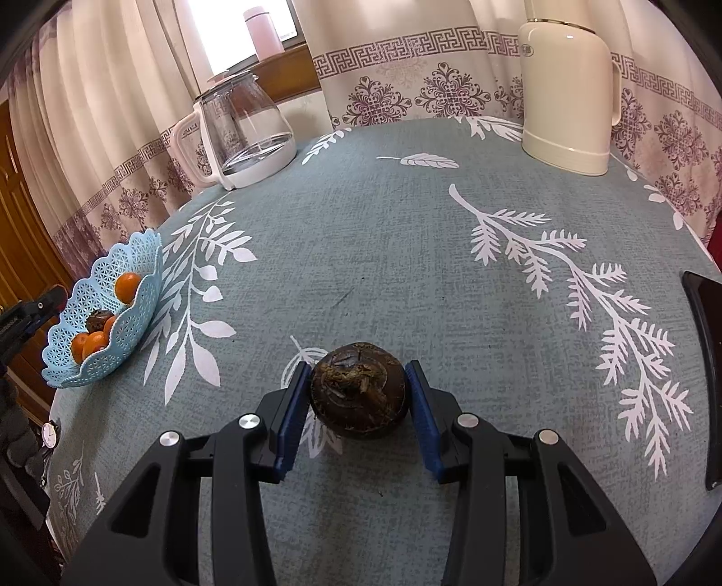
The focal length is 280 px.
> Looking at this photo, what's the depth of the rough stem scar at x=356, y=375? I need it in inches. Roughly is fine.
4
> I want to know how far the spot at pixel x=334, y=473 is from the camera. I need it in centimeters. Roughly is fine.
11
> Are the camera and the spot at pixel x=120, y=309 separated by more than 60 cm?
No
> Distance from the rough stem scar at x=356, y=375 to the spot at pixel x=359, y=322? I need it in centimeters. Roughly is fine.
6
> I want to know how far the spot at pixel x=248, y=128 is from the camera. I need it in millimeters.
371
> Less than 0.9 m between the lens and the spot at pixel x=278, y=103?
Yes
